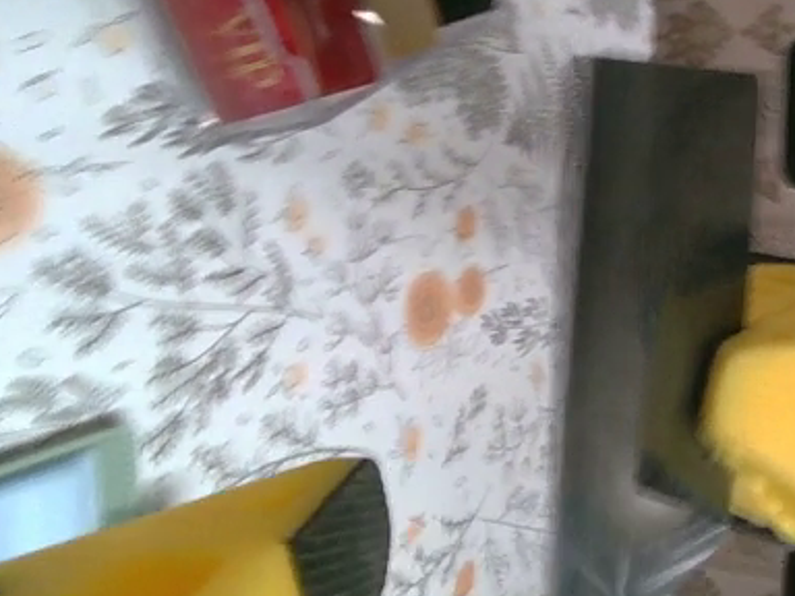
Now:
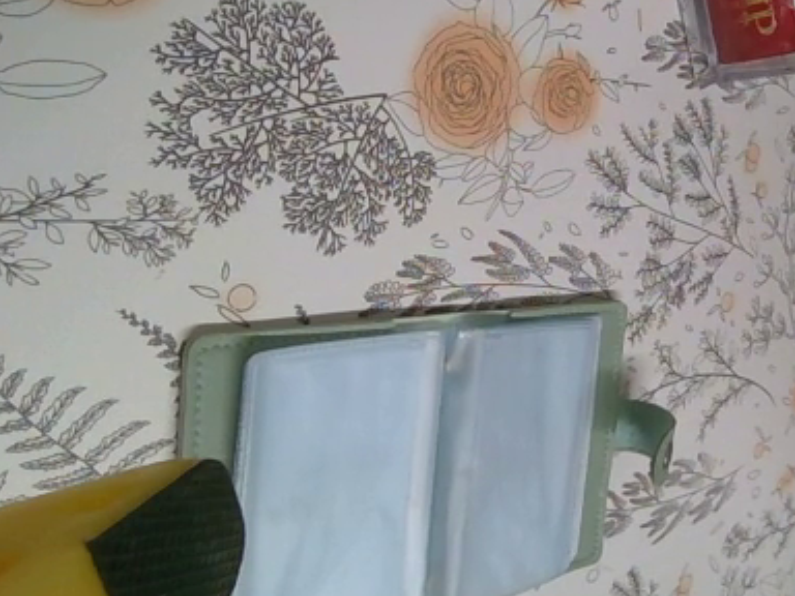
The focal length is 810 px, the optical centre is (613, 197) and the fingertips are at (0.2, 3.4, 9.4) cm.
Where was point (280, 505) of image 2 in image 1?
out of view
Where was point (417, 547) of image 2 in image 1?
out of view
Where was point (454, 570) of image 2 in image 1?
out of view
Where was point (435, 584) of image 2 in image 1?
out of view
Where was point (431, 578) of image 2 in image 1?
out of view
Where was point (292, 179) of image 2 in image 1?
out of view
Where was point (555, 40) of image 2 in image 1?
out of view
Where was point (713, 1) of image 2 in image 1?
[197, 54]
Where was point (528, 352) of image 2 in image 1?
out of view
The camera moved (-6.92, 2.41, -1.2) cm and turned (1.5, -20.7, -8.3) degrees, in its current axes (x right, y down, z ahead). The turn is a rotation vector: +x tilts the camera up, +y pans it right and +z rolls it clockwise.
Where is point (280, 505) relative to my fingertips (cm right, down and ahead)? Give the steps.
In image 1: out of view, so can't triangulate
Depth ≈ 22.1 cm
Right of the camera = (x - centre x) * depth / focal length = (280 - 613) * 22.1 / 810 = -9.1 cm
Down from the camera = (y - centre y) * depth / focal length = (505 - 197) * 22.1 / 810 = 8.4 cm
From the fingertips = (right, down, depth) - fingertips = (-9.1, 8.4, 22.1) - (0.2, 3.4, 9.4) = (-9.3, 5.0, 12.7) cm
Would the fingertips close on that exact spot? no
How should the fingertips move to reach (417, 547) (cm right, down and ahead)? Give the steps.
In image 1: out of view, so can't triangulate
Depth ≈ 25.1 cm
Right of the camera = (x - centre x) * depth / focal length = (417 - 613) * 25.1 / 810 = -6.1 cm
Down from the camera = (y - centre y) * depth / focal length = (547 - 197) * 25.1 / 810 = 10.8 cm
From the fingertips = (right, down, depth) - fingertips = (-6.1, 10.8, 25.1) - (0.2, 3.4, 9.4) = (-6.3, 7.4, 15.7) cm
Would the fingertips close on that exact spot? no
